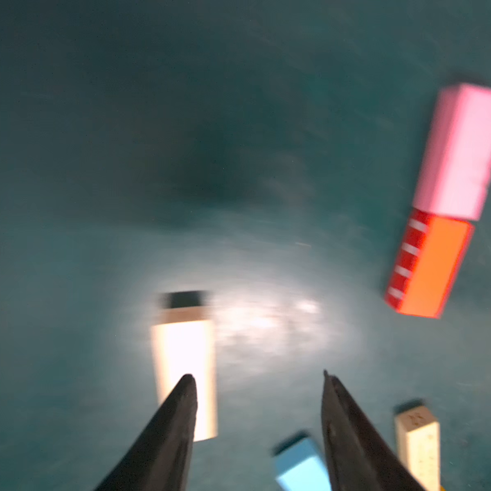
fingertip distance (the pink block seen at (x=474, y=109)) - 0.157 meters
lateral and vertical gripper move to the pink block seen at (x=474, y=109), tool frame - 0.105 meters to the right / 0.081 meters up
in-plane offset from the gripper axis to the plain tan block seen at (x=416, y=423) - 0.111 meters to the right / 0.108 meters down
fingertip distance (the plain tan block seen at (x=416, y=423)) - 0.164 meters
